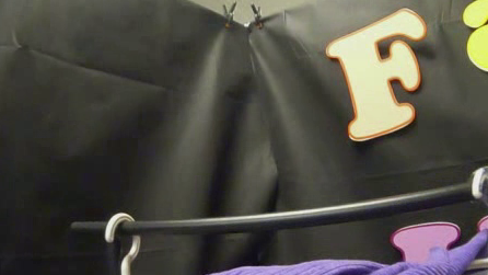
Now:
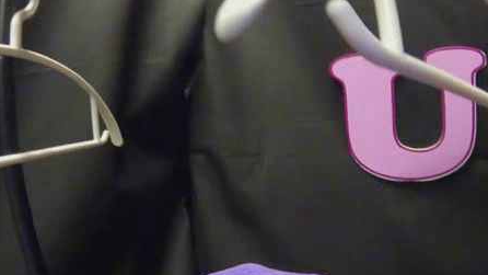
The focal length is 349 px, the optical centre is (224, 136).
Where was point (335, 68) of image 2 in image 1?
[396, 238]
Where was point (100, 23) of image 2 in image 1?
[184, 202]
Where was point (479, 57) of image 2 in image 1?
out of view
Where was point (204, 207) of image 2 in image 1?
out of view
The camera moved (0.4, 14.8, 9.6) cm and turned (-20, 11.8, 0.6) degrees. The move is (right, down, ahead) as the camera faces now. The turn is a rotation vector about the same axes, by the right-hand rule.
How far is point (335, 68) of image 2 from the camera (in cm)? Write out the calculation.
In image 1: (396, 238)
Lens distortion: too large to triangulate
Depth by eye ~ 67.0 cm
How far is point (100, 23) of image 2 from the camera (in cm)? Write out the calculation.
In image 1: (184, 202)
Lens distortion: too large to triangulate
Depth by eye ~ 59.0 cm
